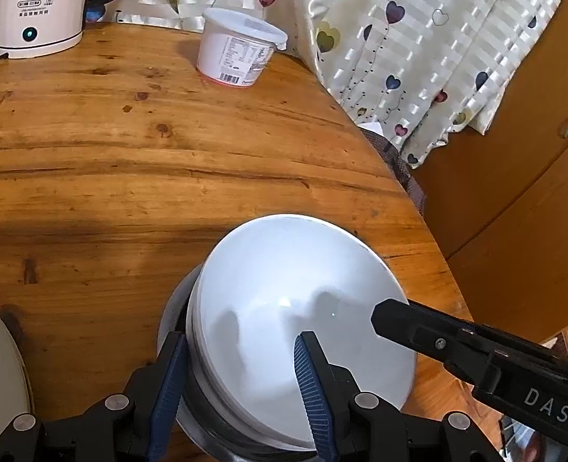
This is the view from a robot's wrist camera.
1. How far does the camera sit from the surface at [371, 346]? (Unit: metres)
roughly 0.160 m
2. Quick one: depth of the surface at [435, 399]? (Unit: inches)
roughly 9.4 in
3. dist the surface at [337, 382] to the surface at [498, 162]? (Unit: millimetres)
roughly 1019 mm
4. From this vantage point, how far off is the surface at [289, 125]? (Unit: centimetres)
roughly 39.9 cm
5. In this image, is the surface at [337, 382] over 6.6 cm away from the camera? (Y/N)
Y
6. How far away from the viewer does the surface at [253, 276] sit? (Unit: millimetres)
roughly 161 mm
